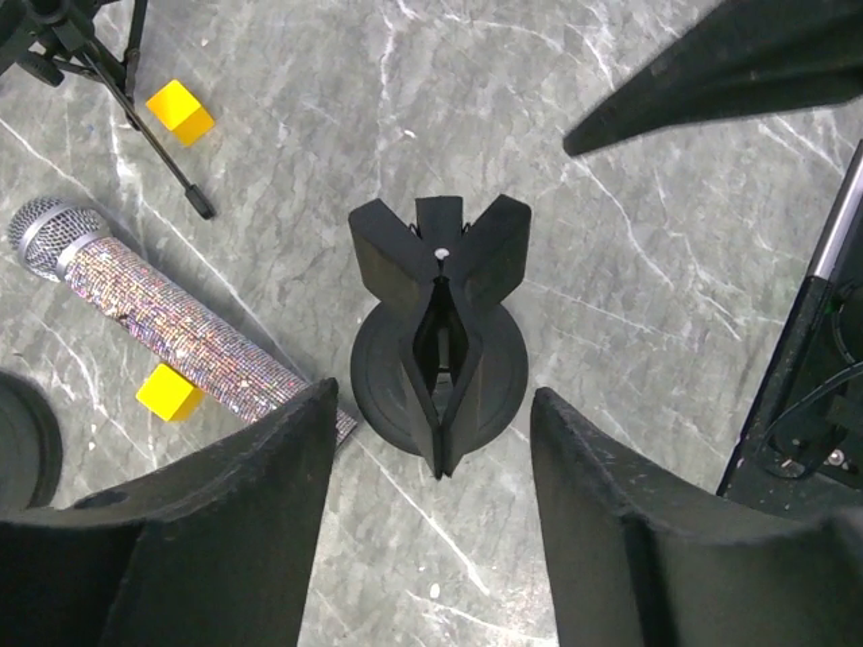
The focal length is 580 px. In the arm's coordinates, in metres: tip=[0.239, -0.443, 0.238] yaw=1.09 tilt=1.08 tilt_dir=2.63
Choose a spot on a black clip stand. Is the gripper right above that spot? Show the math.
Black clip stand: at (440, 371)
Spot straight below the gripper: (433, 395)
Error right in the picture ≈ 0.002 m
Error up in the picture ≈ 0.007 m
Picture right, in the arm's axes = (cos(yaw), sin(yaw)) = (cos(1.09), sin(1.09)) = (0.462, 0.887)
Picture up, in the arm's axes = (-sin(yaw), cos(yaw)) = (-0.887, 0.462)
Move = error right × picture right + error up × picture up = 0.002 × (0.462, 0.887) + 0.007 × (-0.887, 0.462) = (-0.005, 0.005) m
New position = tip + move = (0.239, -0.443) + (-0.005, 0.005) = (0.234, -0.438) m
Distance to move = √((-0.005)² + 0.005²) = 0.007 m
Lined up (within 0.02 m)? 0.007 < 0.02, so yes
